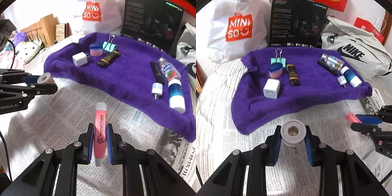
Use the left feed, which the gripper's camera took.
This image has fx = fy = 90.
Question: Along the viewing direction, how far away is the pink flashlight earpick at (x=100, y=128)? Tell me briefly.
Answer: Estimated at 11.3 centimeters.

Question: How far is the pink flashlight earpick at (x=100, y=128) to the spot at (x=86, y=31)? Tell me briefly.
Answer: I get 39.9 centimeters.

Question: What's the distance to the spot at (x=86, y=31) from the camera position? Tell me briefly.
Answer: About 32.7 centimeters from the camera.

Question: In this picture, how far from the camera is the spot at (x=172, y=104)? Tell me briefly.
Answer: The depth is 13.3 centimeters.

Question: At what distance from the camera does the spot at (x=120, y=65) appear? Tell me briefly.
Answer: Looks like 21.8 centimeters.

